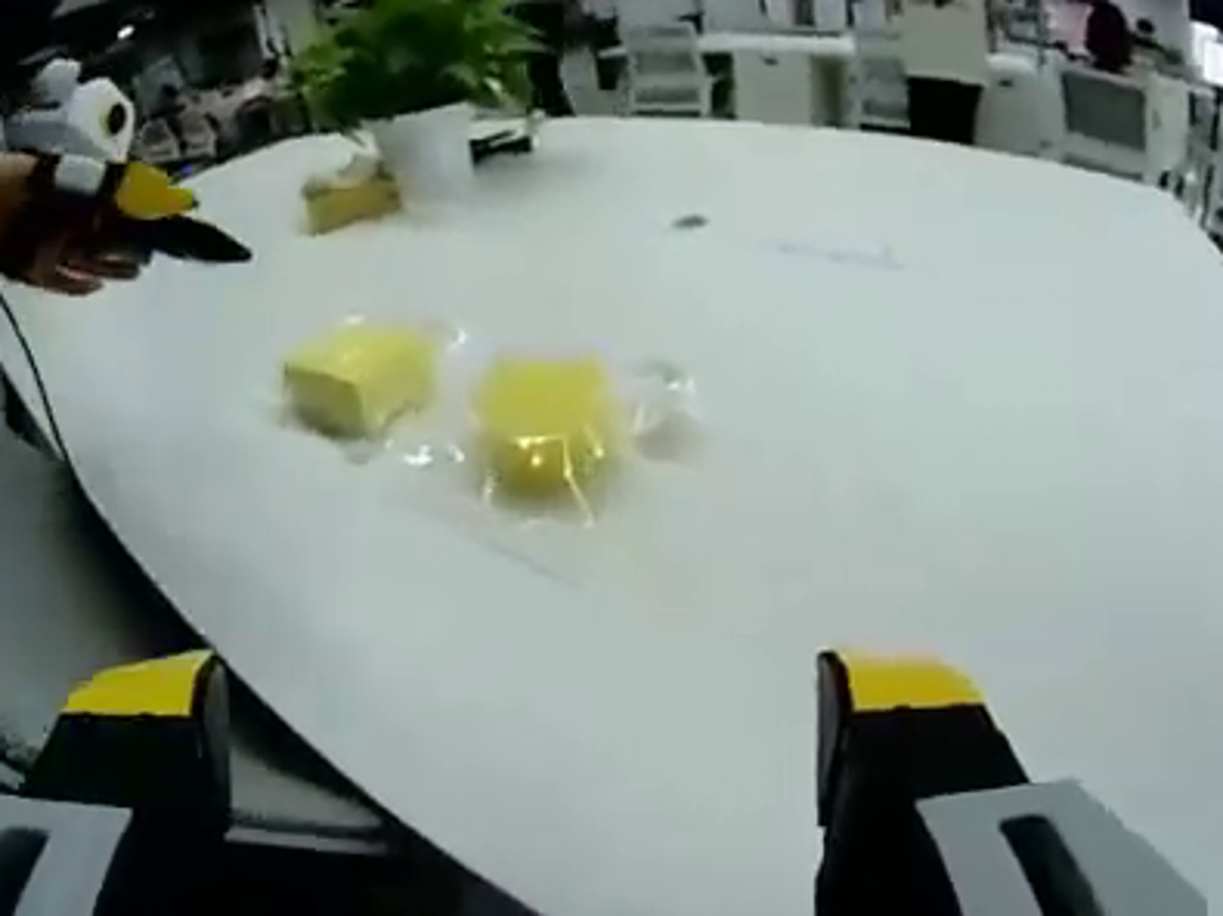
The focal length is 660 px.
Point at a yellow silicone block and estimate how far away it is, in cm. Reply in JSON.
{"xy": [360, 379], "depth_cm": 41.1}
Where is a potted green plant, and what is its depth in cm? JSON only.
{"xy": [400, 69], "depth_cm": 81.1}
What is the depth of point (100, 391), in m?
0.560
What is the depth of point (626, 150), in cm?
100.7
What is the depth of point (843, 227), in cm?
60.7
